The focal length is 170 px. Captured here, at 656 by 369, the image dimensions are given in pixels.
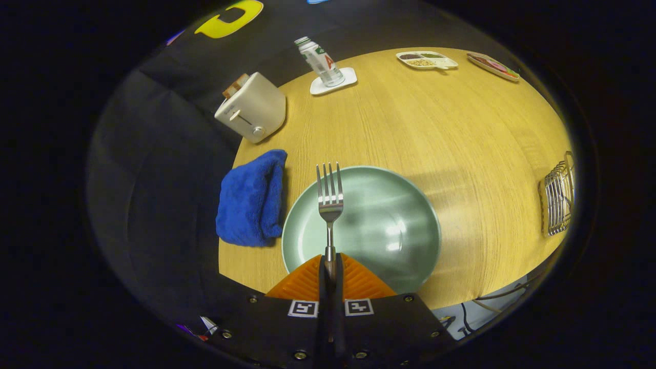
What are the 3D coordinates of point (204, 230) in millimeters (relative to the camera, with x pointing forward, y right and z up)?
(499, -495, -177)

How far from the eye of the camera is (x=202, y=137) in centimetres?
68.3

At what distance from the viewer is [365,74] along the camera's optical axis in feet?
1.125

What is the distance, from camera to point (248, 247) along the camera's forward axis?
0.906 feet

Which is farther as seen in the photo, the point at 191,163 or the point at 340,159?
the point at 191,163

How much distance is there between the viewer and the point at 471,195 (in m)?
0.149

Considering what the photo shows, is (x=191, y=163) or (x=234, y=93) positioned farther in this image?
(x=191, y=163)

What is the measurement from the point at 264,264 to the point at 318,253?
4.62 inches

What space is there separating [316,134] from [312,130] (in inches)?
0.80

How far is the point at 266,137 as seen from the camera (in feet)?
1.330

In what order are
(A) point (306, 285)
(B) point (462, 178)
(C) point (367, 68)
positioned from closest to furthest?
(A) point (306, 285), (B) point (462, 178), (C) point (367, 68)

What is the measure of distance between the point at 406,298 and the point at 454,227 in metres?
0.130

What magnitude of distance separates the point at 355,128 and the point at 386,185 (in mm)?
143

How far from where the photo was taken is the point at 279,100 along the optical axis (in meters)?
0.390

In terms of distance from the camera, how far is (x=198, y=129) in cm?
65.6

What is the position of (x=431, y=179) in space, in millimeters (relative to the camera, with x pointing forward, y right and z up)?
(182, 122, 17)

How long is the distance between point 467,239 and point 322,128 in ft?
1.041

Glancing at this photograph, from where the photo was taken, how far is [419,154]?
7.89 inches

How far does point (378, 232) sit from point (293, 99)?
48.9 cm

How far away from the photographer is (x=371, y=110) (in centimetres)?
27.3

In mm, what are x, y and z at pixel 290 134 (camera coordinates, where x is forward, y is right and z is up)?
(354, -93, 148)

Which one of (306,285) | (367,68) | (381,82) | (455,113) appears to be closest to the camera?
(306,285)
